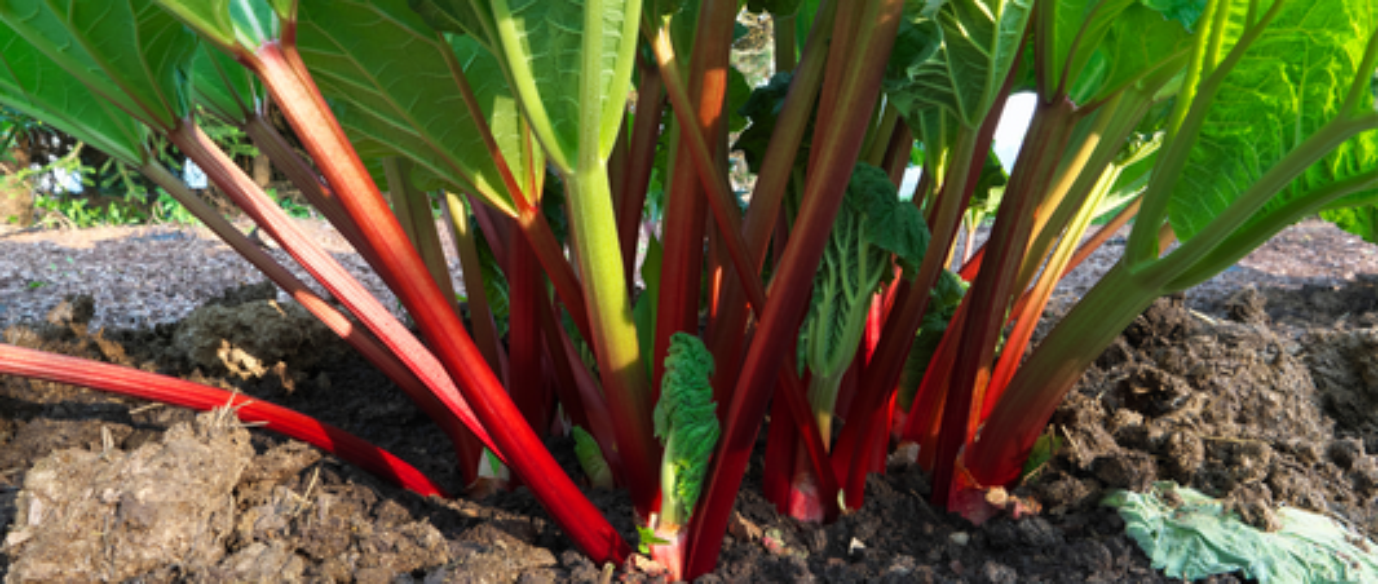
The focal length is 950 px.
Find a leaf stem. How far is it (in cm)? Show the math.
Location: (435, 308)
Opposite edges: (259, 50), (601, 556)
Span in the image = sqrt((601 - 259)^2 + (556 - 50)^2) = 611 px
True span: about 36.3 cm
Depth = focal length * true span / span in the image = 950 * 36.3 / 611 = 56.4 cm
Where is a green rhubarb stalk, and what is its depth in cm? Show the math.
Location: (854, 280)
Opposite edges: (823, 440), (888, 177)
Span in the image = sqrt((888 - 823)^2 + (440 - 177)^2) = 271 px
True span: about 17.9 cm
Depth = focal length * true span / span in the image = 950 * 17.9 / 271 = 62.7 cm
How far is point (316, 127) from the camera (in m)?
0.514
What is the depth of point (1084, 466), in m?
0.704
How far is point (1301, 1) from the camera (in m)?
0.524
